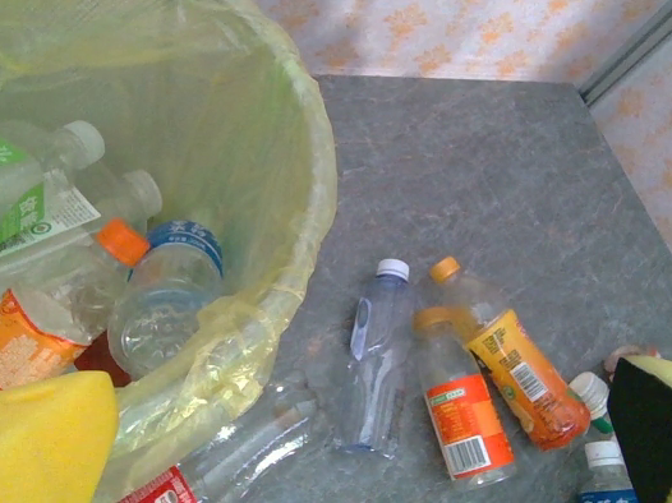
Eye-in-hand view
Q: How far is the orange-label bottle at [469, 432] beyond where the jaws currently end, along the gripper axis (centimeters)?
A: Roughly 23.1 cm
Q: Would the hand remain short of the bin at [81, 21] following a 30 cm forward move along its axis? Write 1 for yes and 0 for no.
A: 0
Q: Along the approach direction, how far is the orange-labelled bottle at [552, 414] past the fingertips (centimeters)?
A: Roughly 26.4 cm
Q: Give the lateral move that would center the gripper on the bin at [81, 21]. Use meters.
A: 0.166 m to the left
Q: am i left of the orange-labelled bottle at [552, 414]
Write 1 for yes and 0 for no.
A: 1
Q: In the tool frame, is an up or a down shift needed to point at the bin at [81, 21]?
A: Up
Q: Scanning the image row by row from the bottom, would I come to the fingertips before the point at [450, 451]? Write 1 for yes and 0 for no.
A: 0
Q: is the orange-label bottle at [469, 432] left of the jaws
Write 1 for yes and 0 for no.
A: 0
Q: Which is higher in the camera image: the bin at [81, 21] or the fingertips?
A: The bin at [81, 21]
